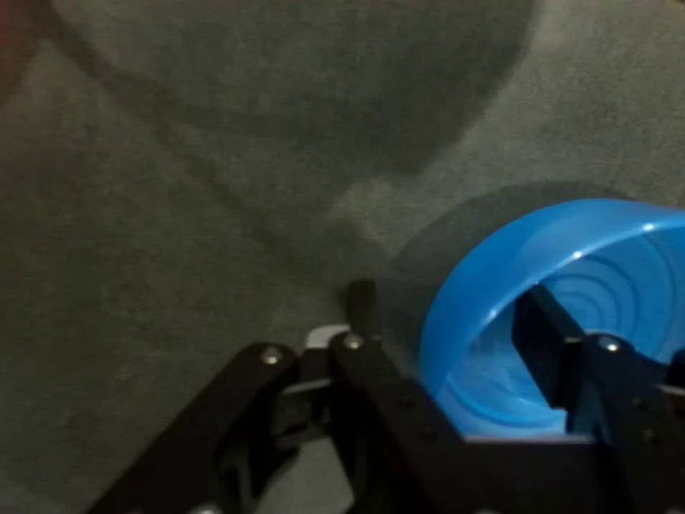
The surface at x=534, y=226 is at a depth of 152 millimetres.
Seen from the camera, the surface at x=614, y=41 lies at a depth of 145 millimetres.
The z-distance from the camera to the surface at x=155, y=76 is 137 millimetres.
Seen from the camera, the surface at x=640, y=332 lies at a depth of 181 millimetres.
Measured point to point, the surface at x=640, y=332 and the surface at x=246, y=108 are 152 millimetres apart.
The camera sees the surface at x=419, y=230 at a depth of 163 millimetres.
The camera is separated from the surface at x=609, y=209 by 149 millimetres.
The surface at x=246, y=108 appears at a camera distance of 142 millimetres.
